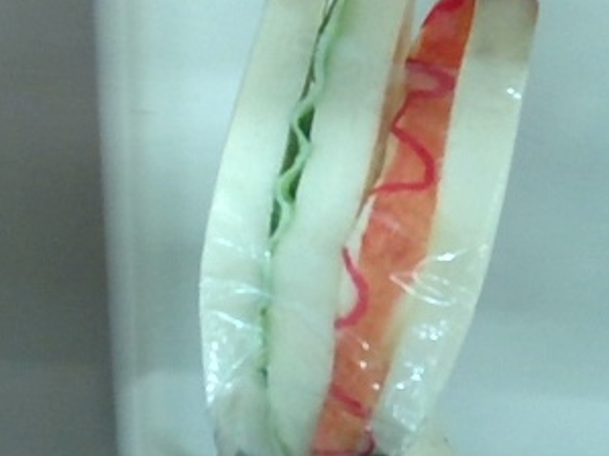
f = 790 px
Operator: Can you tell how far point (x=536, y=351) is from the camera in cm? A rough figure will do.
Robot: 29 centimetres
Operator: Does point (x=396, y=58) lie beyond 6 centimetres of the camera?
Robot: yes
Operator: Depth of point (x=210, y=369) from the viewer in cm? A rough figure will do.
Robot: 13 centimetres
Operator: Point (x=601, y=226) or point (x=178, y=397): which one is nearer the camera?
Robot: point (x=601, y=226)
